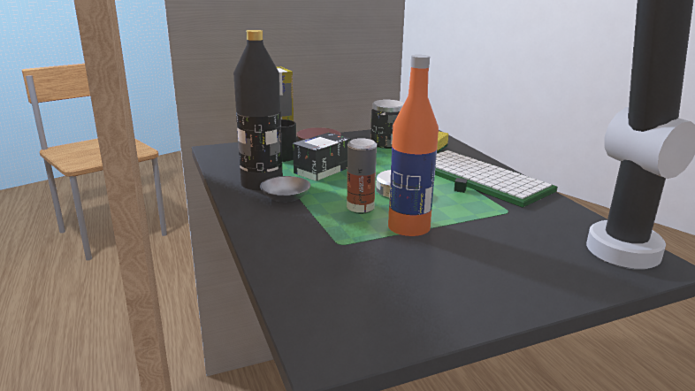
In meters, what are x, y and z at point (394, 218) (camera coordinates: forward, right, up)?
(0.930, 0.082, -0.041)

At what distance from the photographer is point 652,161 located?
0.764 metres

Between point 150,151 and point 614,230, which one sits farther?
point 150,151

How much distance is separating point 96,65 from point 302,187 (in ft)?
2.337

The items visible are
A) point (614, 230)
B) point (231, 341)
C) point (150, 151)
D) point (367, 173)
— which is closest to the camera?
point (614, 230)

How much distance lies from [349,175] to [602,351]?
61.70 inches

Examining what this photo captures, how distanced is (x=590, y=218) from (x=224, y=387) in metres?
1.368

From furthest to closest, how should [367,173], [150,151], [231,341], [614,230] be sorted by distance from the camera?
[150,151], [231,341], [367,173], [614,230]

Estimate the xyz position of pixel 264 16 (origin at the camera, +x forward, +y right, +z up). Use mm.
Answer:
(1512, -232, 504)

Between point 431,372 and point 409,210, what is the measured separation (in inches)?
12.62

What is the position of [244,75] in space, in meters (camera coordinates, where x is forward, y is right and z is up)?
(1.017, -0.194, 0.226)

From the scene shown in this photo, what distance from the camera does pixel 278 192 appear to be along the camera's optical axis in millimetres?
1086

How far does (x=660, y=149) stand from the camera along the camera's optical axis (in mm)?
749

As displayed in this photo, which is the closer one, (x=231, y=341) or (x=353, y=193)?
(x=353, y=193)

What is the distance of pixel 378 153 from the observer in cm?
133.1

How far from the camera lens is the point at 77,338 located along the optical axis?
2.084 meters

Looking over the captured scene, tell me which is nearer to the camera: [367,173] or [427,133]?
[427,133]

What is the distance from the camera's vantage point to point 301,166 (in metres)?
1.172

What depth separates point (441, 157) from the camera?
1263mm

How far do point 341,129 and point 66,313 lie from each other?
1411 millimetres

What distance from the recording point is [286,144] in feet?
4.101

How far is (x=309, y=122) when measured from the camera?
1682mm

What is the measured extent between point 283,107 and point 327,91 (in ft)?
1.276
